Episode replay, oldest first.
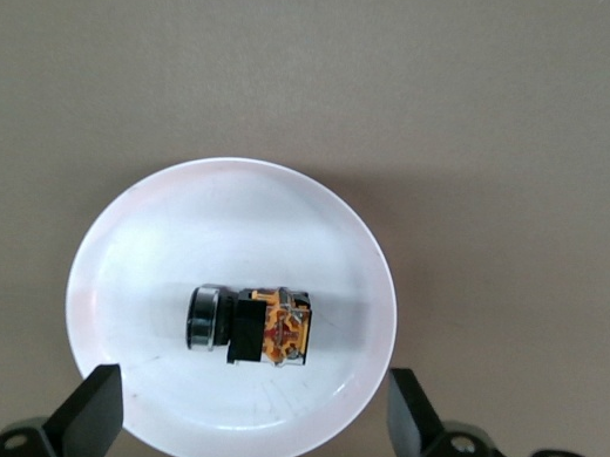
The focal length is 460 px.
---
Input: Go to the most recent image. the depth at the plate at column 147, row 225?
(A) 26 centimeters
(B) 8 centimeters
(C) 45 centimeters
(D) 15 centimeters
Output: A
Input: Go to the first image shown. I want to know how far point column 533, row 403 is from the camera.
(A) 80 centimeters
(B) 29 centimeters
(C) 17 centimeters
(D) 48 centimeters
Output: B
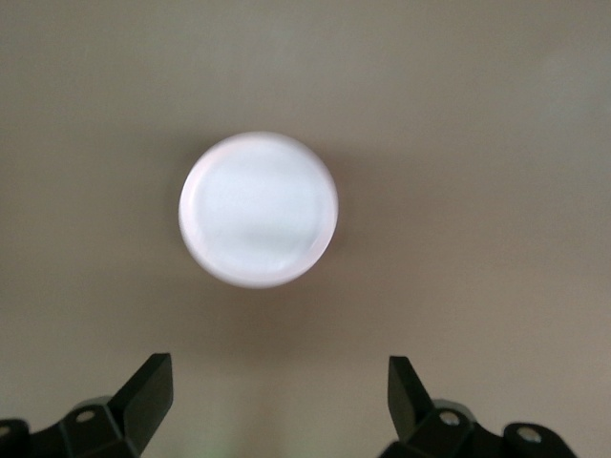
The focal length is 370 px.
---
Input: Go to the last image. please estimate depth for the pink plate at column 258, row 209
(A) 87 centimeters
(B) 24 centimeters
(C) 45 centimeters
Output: C
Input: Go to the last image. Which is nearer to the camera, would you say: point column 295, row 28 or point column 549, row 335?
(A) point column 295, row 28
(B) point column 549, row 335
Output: A
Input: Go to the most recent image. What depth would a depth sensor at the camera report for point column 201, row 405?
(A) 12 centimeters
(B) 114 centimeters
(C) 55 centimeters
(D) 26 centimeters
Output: C
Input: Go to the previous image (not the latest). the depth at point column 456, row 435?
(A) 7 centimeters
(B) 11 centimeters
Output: B
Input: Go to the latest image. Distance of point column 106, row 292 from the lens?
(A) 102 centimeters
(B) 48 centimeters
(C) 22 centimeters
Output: B
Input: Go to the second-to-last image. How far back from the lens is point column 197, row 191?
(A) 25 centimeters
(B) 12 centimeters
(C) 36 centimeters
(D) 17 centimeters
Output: A
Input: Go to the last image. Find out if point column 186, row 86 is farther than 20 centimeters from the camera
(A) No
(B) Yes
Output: B
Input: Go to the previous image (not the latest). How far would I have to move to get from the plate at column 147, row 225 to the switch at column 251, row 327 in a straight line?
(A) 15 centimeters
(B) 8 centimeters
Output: B
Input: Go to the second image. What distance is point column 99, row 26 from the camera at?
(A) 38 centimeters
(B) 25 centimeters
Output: A
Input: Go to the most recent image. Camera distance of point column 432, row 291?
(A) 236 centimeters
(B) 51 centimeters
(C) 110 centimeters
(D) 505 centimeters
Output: B
